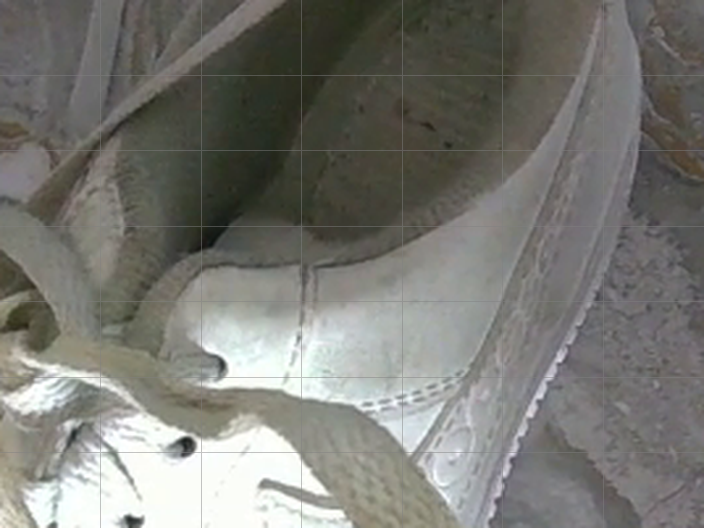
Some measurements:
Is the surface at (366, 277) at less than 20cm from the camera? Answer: Yes
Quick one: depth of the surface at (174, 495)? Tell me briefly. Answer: The surface at (174, 495) sits 14.8cm from the camera.
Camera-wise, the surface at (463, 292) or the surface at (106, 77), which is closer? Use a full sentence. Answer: Checking the surface at (463, 292) against the surface at (106, 77), the one with less depth is the surface at (463, 292).
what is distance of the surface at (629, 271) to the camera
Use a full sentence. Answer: The z-distance from the camera to the surface at (629, 271) is 23.7cm.
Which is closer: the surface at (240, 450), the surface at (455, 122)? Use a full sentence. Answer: Comparing the surface at (240, 450) and the surface at (455, 122), the smaller distance from the camera belongs to the surface at (240, 450).
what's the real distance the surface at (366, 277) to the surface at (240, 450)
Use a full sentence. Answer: A straight line from the surface at (366, 277) to the surface at (240, 450) would be 3.0cm long.
